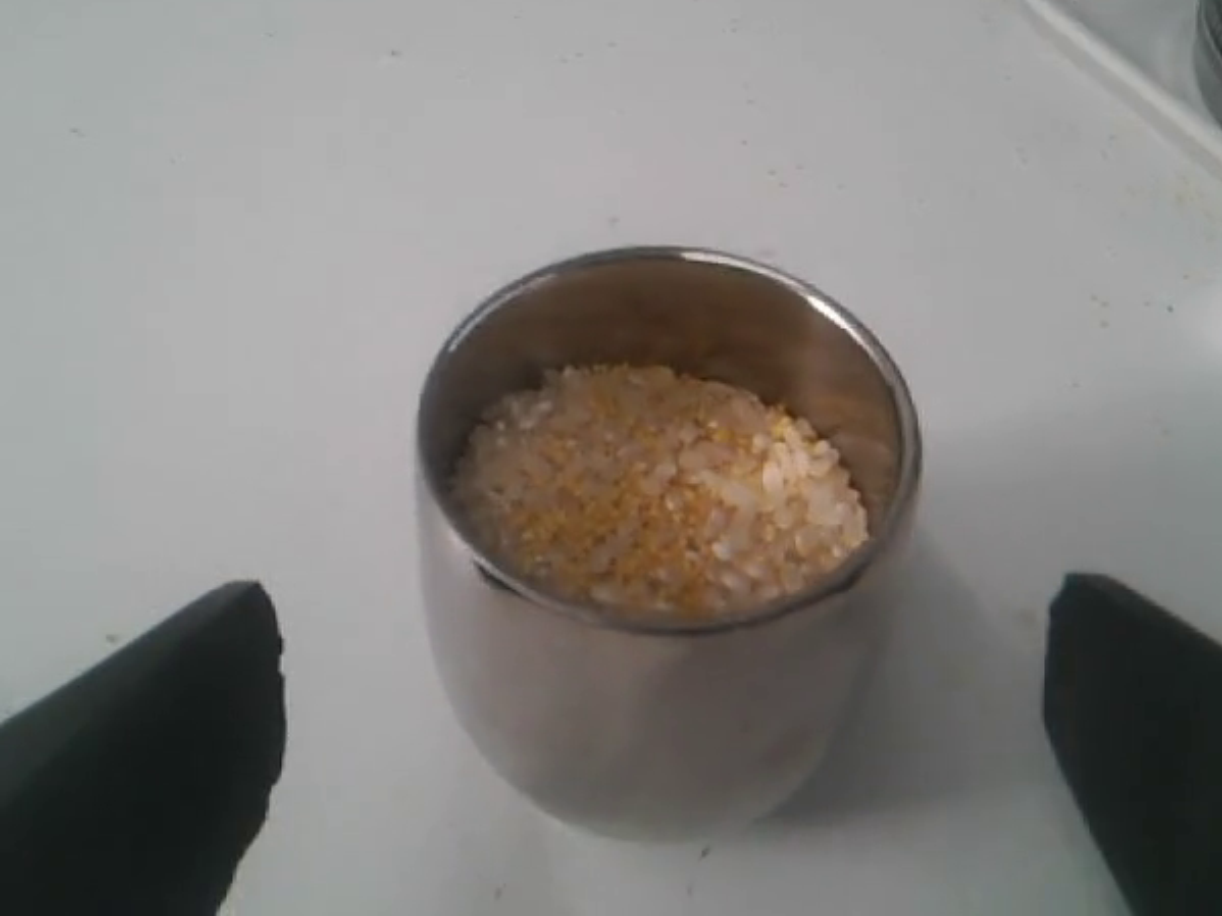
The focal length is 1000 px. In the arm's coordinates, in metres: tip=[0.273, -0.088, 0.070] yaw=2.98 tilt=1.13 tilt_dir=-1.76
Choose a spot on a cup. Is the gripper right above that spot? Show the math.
Cup: pixel (649, 727)
Spot straight below the gripper: (663, 648)
Gap right in the image ≈ -0.001 m
Gap up in the image ≈ -0.006 m
Image right, in the arm's axes = (cos(yaw), sin(yaw)) = (cos(2.98), sin(2.98)) = (-0.987, 0.161)
Image up, in the arm's axes = (-sin(yaw), cos(yaw)) = (-0.161, -0.987)
Move = gap right × image right + gap up × image up = -0.001 × (-0.987, 0.161) + (-0.006) × (-0.161, -0.987) = (0.002, 0.006) m
Goal = tip + move = (0.273, -0.088) + (0.002, 0.006) = (0.275, -0.082) m
Distance to move = √(0.002² + 0.006²) = 0.006 m
Lined up (within 0.02 m)? 0.006 < 0.02, so yes
